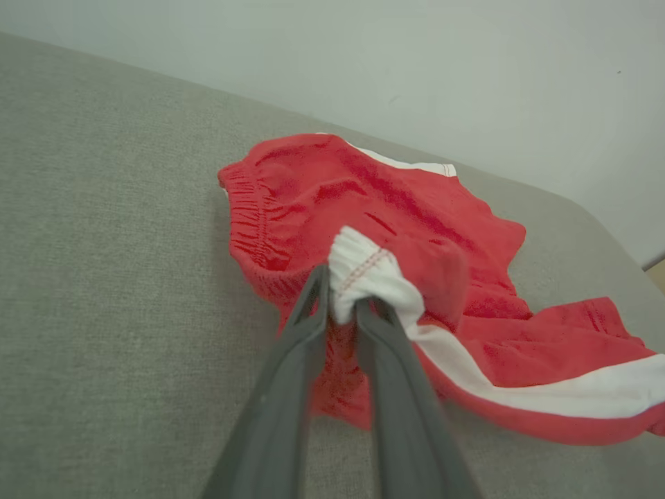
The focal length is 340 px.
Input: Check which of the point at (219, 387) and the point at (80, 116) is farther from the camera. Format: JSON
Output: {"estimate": "point at (80, 116)"}
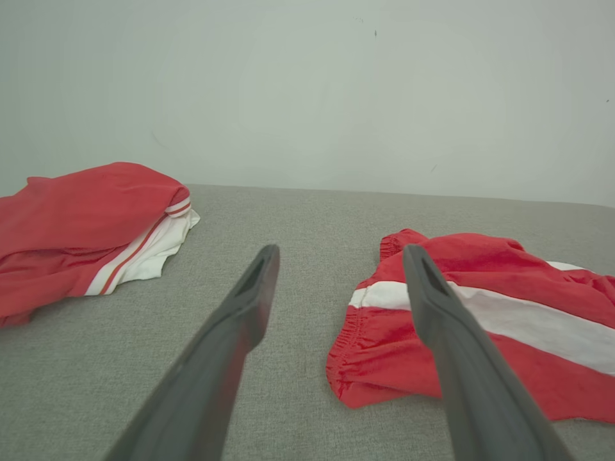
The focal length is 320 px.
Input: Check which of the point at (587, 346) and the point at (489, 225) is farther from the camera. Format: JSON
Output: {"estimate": "point at (489, 225)"}
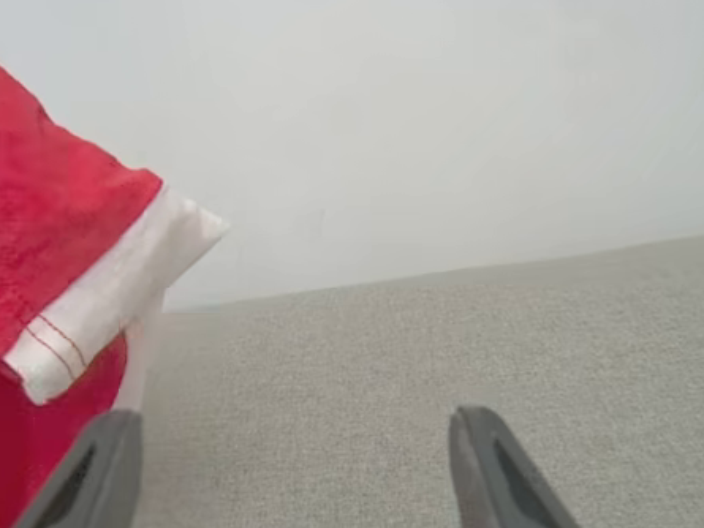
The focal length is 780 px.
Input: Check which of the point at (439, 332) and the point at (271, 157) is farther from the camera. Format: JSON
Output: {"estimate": "point at (271, 157)"}
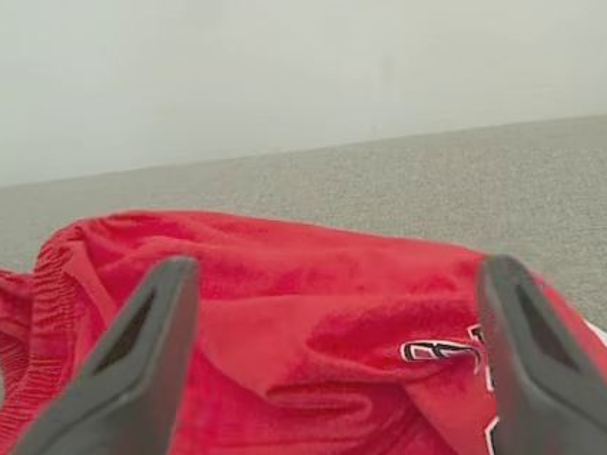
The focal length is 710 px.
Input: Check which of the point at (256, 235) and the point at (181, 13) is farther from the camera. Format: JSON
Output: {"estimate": "point at (181, 13)"}
